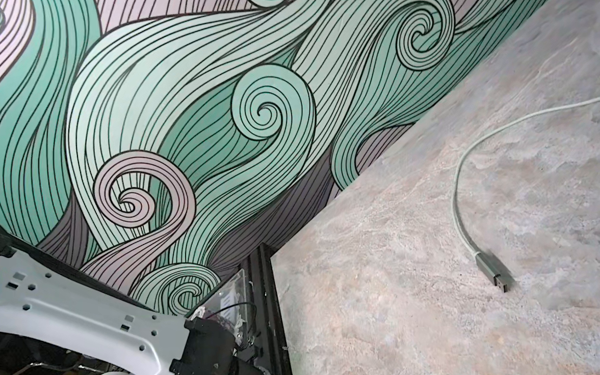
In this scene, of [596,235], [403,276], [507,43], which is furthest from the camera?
[507,43]

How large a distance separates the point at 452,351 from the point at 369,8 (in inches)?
19.80

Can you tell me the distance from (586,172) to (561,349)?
18.5 centimetres

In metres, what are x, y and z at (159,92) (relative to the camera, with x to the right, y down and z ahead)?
(-0.227, -0.141, 0.590)

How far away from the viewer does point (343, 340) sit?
1.426 ft

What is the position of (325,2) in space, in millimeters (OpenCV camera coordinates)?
(44, -272, 578)

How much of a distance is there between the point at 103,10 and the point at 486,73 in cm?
59.1

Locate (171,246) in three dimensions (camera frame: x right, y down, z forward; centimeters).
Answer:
(-26.3, 11.8, 71.1)

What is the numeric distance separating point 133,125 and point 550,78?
634 millimetres

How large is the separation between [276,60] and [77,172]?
1.268 ft

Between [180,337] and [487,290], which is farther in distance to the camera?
[180,337]

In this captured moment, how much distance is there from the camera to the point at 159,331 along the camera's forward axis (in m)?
0.376

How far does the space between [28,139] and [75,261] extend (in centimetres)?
23.3

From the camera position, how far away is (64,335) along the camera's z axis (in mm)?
334

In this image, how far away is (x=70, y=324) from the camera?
0.334 m

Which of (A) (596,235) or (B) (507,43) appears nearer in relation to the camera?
(A) (596,235)

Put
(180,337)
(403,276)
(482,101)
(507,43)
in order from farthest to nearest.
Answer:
(507,43), (482,101), (403,276), (180,337)

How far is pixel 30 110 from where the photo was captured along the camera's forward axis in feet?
1.853

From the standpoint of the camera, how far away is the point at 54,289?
34.3 centimetres

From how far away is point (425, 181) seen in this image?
514mm

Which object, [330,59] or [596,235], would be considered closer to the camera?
[596,235]

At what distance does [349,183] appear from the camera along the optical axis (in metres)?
0.717

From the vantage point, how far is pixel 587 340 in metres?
0.265
